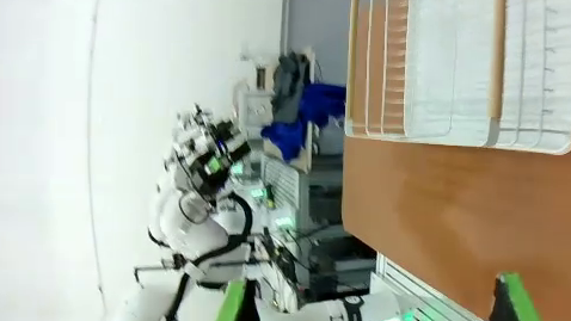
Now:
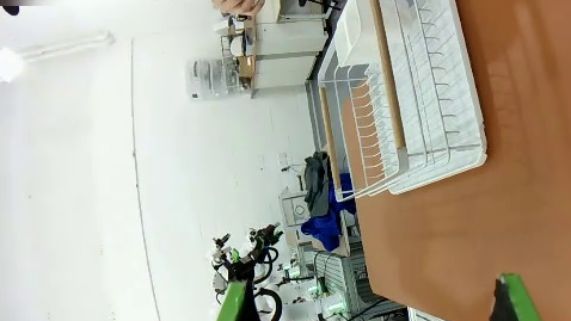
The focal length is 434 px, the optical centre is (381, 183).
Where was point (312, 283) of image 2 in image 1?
[256, 187]
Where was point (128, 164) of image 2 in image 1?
[86, 26]
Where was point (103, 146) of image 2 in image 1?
[64, 4]
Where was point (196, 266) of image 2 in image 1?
[136, 143]
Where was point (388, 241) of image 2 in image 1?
[384, 184]
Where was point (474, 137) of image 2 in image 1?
[564, 122]
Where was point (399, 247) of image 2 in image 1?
[399, 196]
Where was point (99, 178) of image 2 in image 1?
[54, 38]
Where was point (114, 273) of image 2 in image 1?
[51, 141]
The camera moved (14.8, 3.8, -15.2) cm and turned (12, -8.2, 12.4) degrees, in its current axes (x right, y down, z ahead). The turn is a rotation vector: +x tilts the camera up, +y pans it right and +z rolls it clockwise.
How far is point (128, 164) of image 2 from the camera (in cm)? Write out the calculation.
Match in image 1: (86, 26)
Lens distortion: too large to triangulate
Depth by eye: about 462.2 cm
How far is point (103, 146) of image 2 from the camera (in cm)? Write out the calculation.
Match in image 1: (64, 4)
Lens distortion: too large to triangulate
Depth by eye: about 449.6 cm
